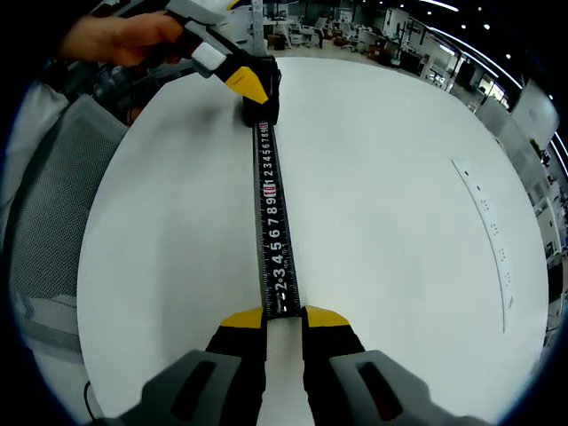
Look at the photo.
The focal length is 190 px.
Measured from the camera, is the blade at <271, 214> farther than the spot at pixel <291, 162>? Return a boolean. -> False
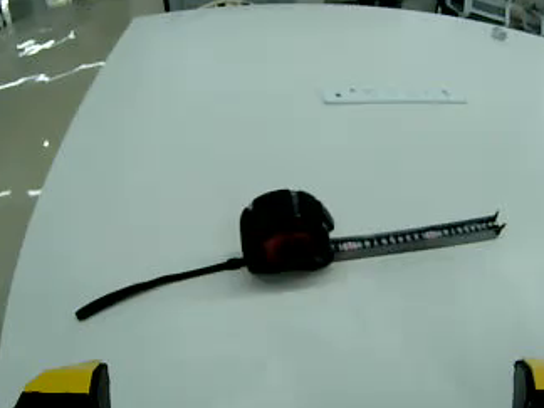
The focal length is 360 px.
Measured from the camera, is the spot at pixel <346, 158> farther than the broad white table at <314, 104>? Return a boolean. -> False
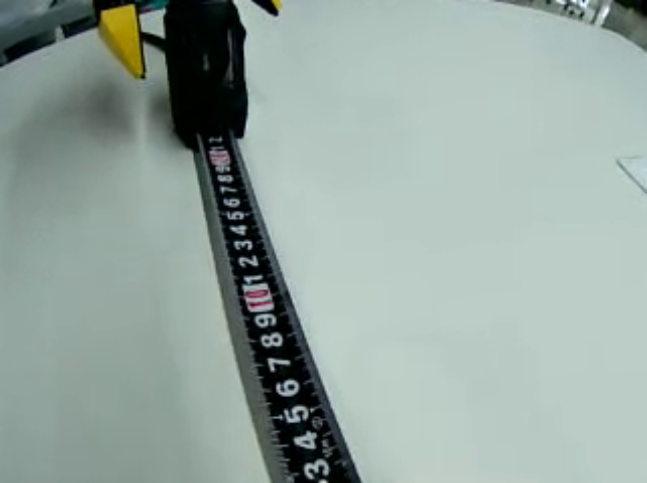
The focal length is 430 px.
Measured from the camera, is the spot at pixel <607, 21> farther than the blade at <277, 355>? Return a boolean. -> True
